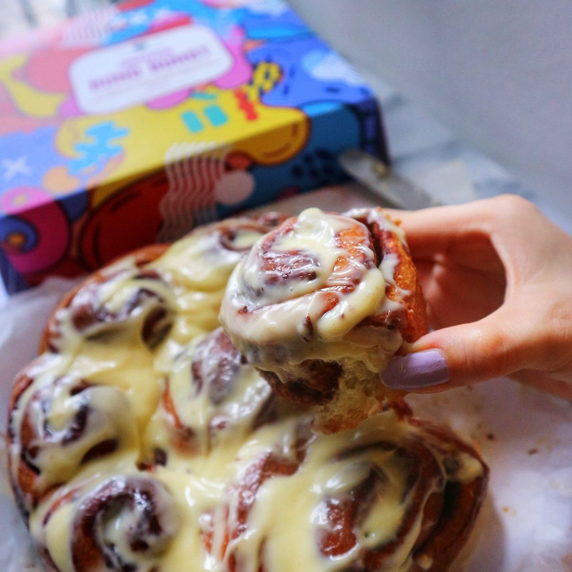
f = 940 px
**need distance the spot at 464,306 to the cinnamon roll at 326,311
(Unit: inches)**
5.9 inches

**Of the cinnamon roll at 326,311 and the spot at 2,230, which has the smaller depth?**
The cinnamon roll at 326,311

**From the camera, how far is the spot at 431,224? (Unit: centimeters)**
40.5 centimeters

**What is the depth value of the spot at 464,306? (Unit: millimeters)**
435 millimeters

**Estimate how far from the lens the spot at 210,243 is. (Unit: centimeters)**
43.1 centimeters

